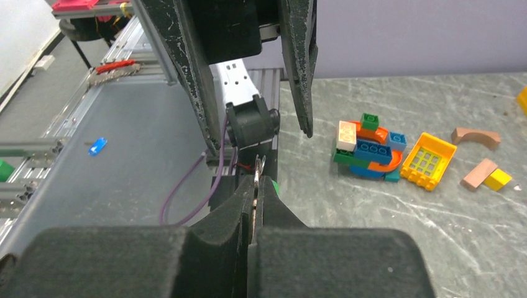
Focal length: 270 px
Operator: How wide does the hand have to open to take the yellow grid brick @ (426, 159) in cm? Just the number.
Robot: 6.8
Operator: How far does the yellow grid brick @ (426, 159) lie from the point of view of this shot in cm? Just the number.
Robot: 52.4
